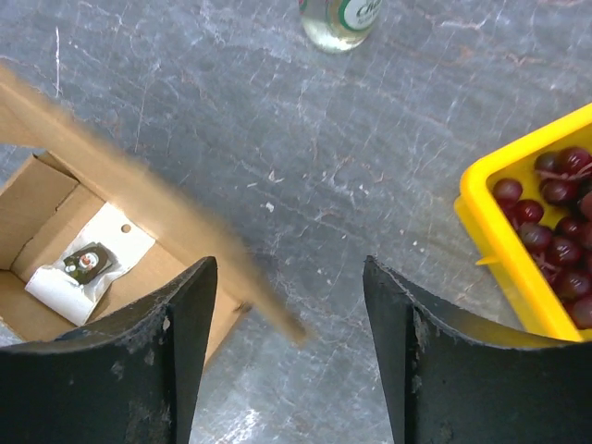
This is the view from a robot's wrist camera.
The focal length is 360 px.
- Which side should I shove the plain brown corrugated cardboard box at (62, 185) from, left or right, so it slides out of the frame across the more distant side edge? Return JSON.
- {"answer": "left"}
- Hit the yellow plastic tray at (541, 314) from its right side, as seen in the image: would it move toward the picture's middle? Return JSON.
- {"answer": "yes"}
